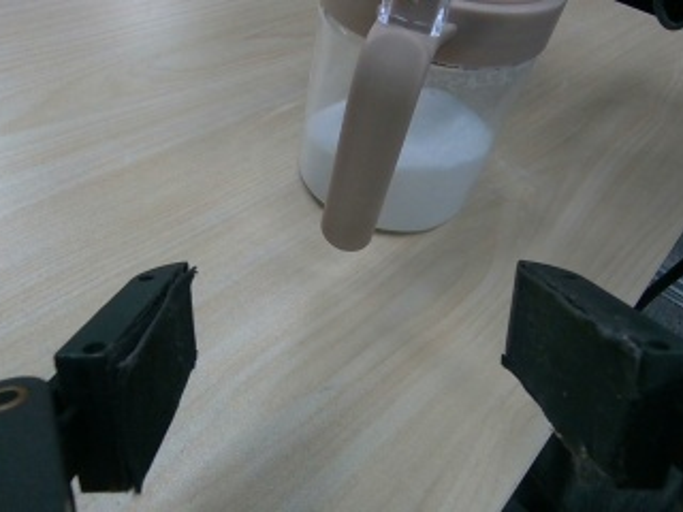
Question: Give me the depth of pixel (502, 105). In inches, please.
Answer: Around 7 in.

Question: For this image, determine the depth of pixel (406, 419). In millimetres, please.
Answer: It's roughly 148 mm from the lens.

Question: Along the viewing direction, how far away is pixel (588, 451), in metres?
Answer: Maybe 0.08 m.

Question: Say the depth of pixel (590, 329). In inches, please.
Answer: 3 in, roughly.

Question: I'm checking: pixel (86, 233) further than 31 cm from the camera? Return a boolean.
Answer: false

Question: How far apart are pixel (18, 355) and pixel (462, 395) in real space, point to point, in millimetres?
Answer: They're about 143 mm apart.

